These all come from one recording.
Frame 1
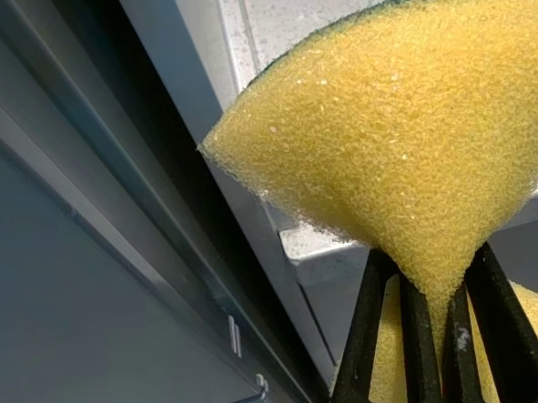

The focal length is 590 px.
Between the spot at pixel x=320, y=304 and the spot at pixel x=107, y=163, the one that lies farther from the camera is the spot at pixel x=320, y=304.
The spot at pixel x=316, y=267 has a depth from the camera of 381 millimeters.
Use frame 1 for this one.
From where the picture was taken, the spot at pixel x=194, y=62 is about 247 millimeters away.
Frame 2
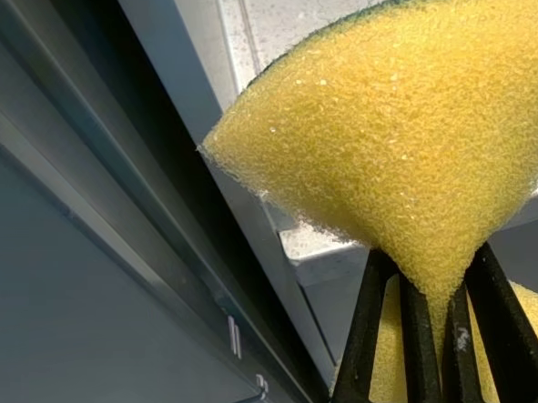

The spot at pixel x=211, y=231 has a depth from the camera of 326 millimeters.
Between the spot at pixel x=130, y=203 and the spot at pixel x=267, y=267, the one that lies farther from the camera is the spot at pixel x=267, y=267.
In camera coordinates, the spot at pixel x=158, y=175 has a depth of 261 millimeters.
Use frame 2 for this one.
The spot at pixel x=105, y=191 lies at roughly 215 millimeters from the camera.
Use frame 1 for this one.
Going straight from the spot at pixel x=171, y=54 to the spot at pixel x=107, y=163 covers 49 millimeters.
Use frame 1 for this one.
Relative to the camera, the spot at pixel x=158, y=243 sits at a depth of 262 millimeters.
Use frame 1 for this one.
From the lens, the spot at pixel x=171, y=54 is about 241 millimeters away.
